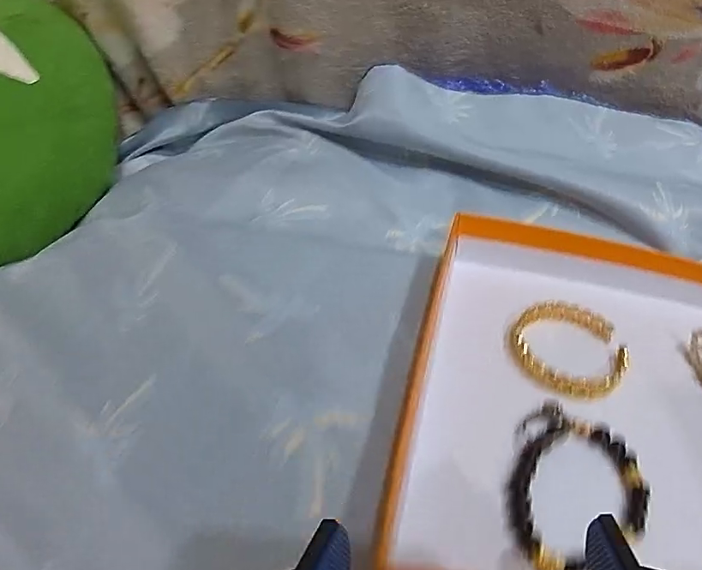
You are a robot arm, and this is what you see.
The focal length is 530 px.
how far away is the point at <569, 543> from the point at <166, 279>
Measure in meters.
about 0.230m
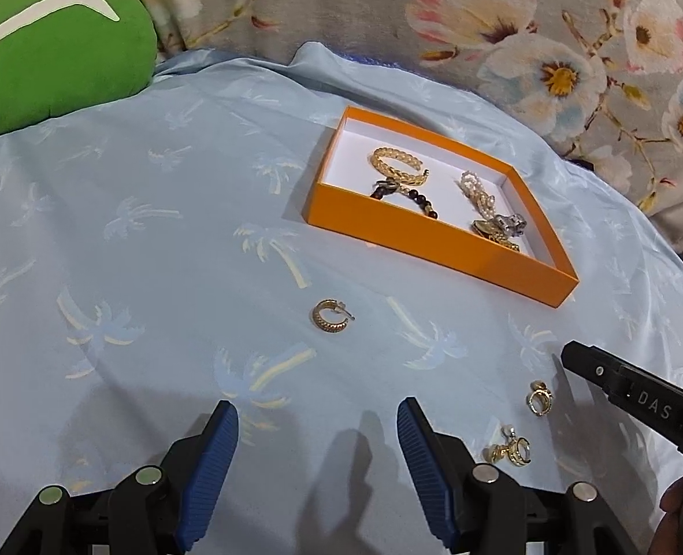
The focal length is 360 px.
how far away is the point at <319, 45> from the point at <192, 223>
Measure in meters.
about 0.365m
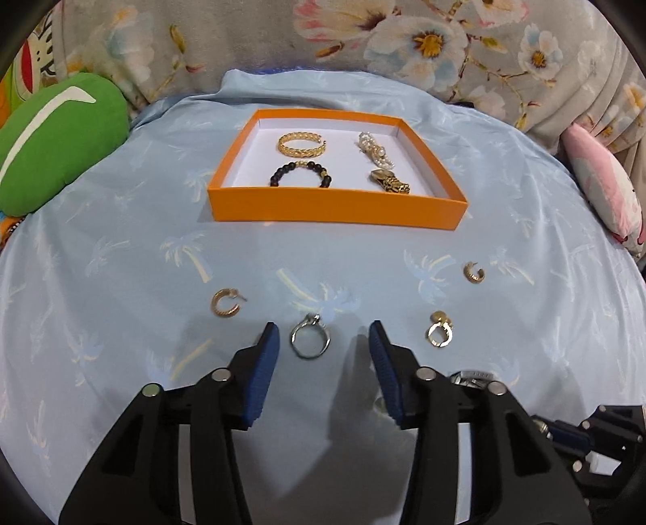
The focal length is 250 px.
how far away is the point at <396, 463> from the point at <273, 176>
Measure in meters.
about 0.235m
